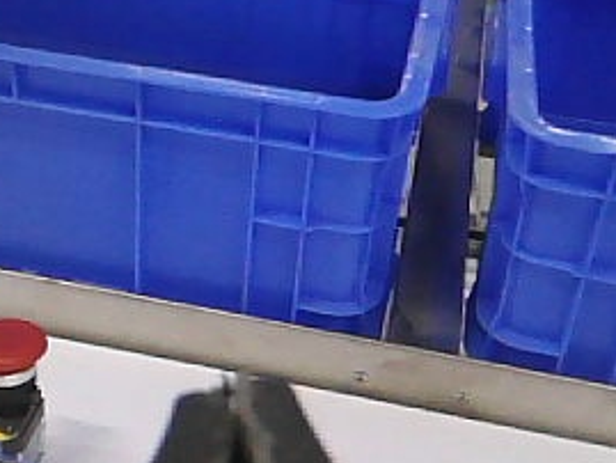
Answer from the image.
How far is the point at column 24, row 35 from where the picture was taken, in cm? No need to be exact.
About 89 cm from the camera.

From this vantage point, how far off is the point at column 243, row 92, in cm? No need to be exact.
Its depth is about 55 cm.

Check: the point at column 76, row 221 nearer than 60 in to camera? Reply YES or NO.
YES

